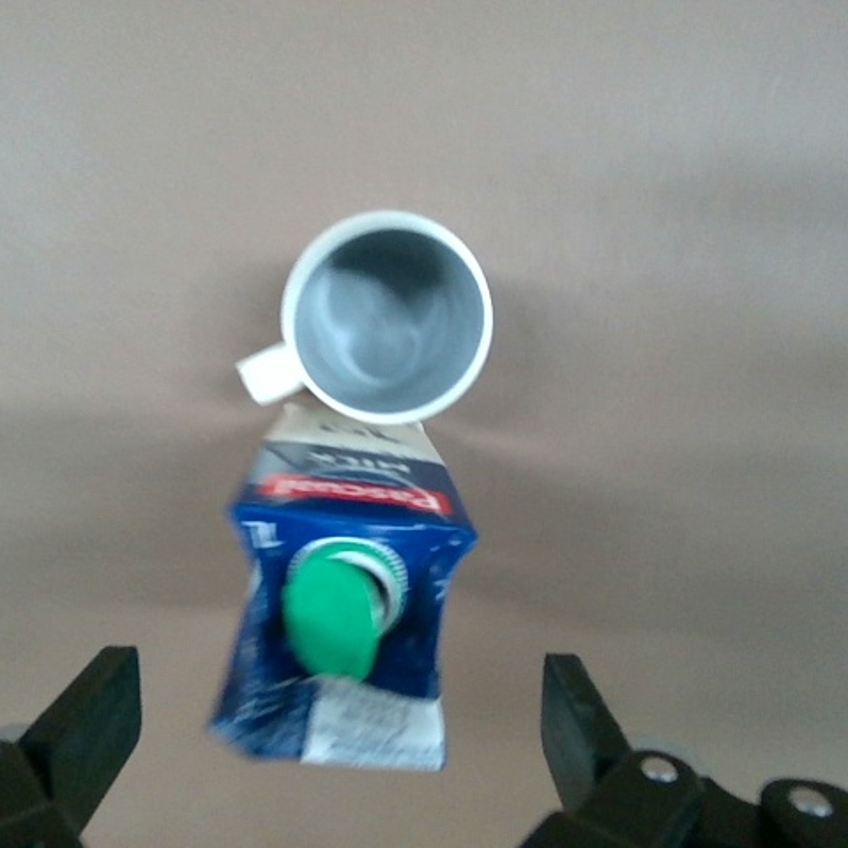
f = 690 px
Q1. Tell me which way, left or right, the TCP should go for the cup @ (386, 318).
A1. right

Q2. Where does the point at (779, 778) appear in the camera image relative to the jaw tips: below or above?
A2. below

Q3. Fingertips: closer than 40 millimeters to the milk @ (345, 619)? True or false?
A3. true

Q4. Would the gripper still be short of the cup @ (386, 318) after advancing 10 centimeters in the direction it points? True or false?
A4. true

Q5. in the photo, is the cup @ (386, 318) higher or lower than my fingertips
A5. higher

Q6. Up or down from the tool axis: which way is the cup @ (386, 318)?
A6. up

